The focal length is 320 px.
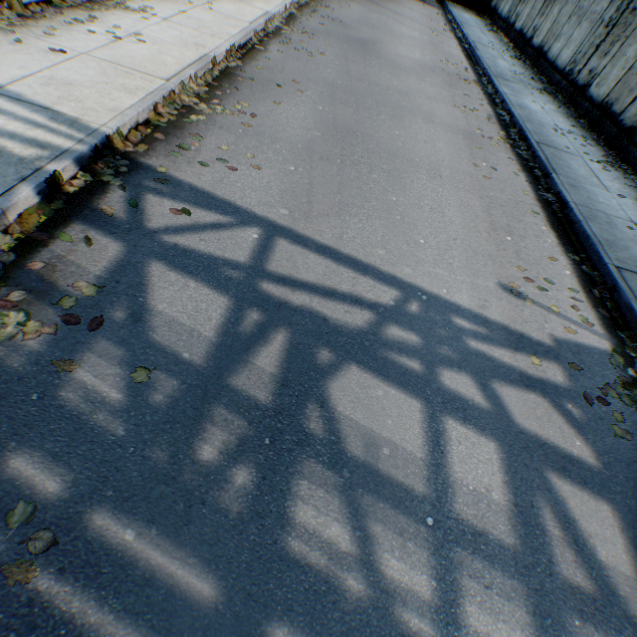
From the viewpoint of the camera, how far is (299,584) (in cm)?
204

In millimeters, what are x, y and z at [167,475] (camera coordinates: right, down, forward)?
(-1053, 1095, 2225)

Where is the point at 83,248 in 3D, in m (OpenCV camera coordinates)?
(-2.35, -0.70, 3.18)

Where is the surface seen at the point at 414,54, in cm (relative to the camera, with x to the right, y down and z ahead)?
(351, -966, 1165)

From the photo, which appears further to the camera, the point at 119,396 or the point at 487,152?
the point at 487,152

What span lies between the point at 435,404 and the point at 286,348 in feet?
5.05

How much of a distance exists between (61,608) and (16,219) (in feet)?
10.8

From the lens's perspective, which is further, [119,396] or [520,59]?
[520,59]

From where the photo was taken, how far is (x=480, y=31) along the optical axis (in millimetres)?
17984

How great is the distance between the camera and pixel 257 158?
4922 mm

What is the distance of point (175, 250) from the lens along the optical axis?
345cm

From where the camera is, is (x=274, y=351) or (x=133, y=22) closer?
(x=274, y=351)

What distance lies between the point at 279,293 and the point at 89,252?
1915 millimetres

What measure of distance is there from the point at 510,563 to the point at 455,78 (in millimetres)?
13681

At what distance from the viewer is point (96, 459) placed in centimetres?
218

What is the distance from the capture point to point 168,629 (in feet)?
5.89

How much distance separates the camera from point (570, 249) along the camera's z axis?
5609 mm

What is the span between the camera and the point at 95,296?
2.90 metres

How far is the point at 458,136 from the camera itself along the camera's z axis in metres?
7.62

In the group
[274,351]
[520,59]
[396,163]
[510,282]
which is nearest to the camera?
[274,351]

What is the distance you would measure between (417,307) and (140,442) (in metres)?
3.08

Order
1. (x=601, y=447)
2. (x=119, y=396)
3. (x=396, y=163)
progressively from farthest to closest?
(x=396, y=163), (x=601, y=447), (x=119, y=396)

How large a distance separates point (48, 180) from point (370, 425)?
13.6ft
